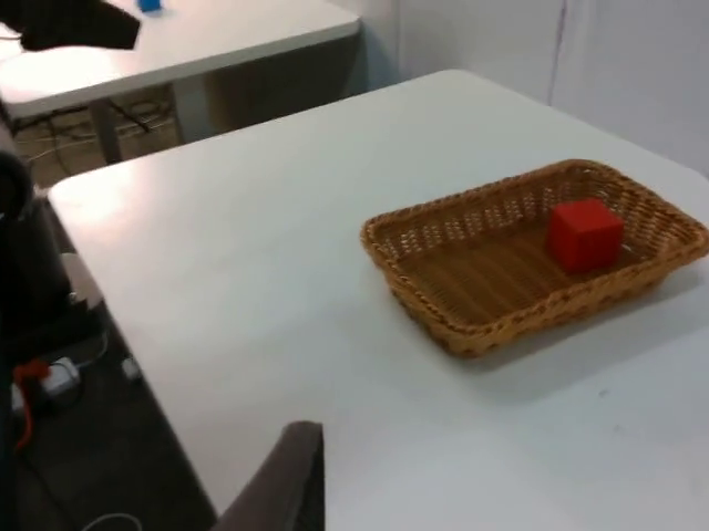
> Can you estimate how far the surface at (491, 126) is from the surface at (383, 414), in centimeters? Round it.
58
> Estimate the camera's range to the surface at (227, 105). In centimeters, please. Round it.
214
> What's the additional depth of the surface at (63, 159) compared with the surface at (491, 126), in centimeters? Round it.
168
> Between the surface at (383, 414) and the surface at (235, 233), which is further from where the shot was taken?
surface at (235, 233)
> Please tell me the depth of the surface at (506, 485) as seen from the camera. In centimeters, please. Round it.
50
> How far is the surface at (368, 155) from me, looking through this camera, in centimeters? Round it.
93
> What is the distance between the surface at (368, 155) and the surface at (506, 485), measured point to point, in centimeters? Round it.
55
